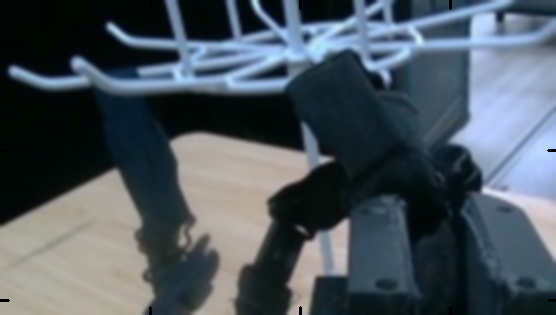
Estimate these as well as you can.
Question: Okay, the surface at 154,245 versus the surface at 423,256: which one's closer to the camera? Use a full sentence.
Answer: Looking at the surface at 154,245 and the surface at 423,256, the camera sits closer to the surface at 423,256.

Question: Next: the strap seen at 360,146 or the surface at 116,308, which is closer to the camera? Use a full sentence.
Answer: Between the strap seen at 360,146 and the surface at 116,308, the one that comes first in depth is the strap seen at 360,146.

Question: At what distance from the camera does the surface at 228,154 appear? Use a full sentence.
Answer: Looking through the camera, the surface at 228,154 is about 68.2 cm away.

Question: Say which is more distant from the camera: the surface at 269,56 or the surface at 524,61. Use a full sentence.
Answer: Between the surface at 524,61 and the surface at 269,56, the one that lies farther from the camera is the surface at 524,61.

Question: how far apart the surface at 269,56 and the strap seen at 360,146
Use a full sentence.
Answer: Measured point to point, the surface at 269,56 and the strap seen at 360,146 are 14.1 cm apart.

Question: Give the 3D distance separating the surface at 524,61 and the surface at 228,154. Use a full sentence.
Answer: The estimated distance from the surface at 228,154 to the surface at 524,61 is 260.0 cm.

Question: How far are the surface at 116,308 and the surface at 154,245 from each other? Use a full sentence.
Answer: A string stretched from the surface at 116,308 to the surface at 154,245 would measure 20.8 cm.

